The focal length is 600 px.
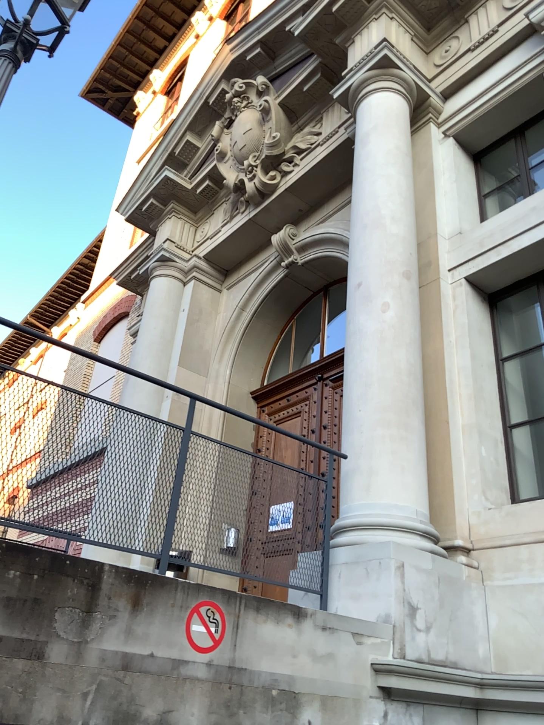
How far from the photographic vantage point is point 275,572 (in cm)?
335

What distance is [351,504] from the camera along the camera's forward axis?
3.84 metres

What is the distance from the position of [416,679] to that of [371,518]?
3.14ft

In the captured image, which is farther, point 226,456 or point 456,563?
point 456,563

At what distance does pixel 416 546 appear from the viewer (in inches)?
141

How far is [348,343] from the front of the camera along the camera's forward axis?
4496mm

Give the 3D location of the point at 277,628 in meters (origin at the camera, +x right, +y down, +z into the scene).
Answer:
(0.03, 1.24, 2.70)

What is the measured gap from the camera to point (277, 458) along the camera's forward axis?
11.8ft

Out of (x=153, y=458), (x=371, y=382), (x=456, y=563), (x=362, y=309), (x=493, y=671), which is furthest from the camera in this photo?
(x=362, y=309)

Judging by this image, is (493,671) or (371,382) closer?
(493,671)

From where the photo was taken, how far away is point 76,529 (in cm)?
267

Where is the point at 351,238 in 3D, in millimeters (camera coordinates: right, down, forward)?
(663, -967, 4941)

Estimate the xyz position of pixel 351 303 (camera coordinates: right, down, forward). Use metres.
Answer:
(0.62, -0.40, 4.66)

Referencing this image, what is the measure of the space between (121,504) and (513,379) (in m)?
3.28

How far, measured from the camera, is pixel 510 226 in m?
4.50

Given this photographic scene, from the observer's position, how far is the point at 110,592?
2.26 m

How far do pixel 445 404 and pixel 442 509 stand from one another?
0.84m

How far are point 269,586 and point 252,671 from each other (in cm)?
72

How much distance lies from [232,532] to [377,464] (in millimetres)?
1167

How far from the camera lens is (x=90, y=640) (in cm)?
216

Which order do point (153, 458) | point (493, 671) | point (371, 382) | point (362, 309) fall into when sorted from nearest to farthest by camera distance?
point (153, 458), point (493, 671), point (371, 382), point (362, 309)

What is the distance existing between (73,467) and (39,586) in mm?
729
